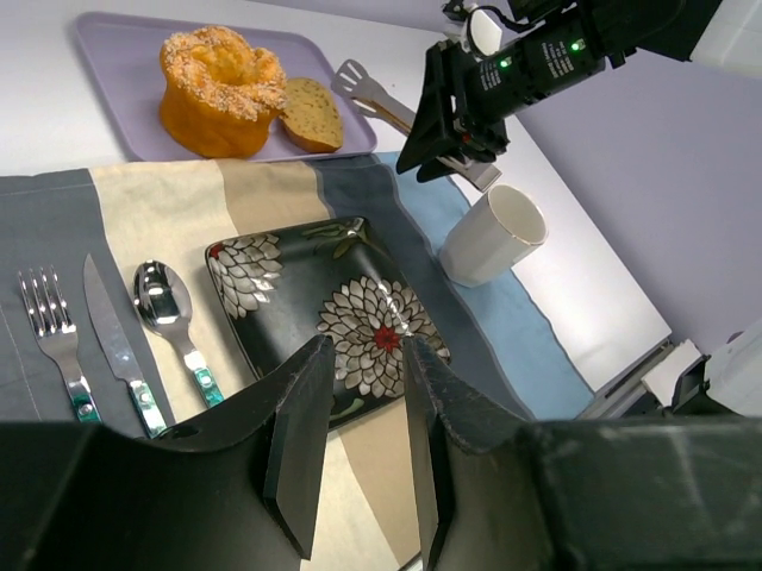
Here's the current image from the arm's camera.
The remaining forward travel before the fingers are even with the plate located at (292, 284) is 202 mm.
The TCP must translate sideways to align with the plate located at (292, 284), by 81 mm to the left.
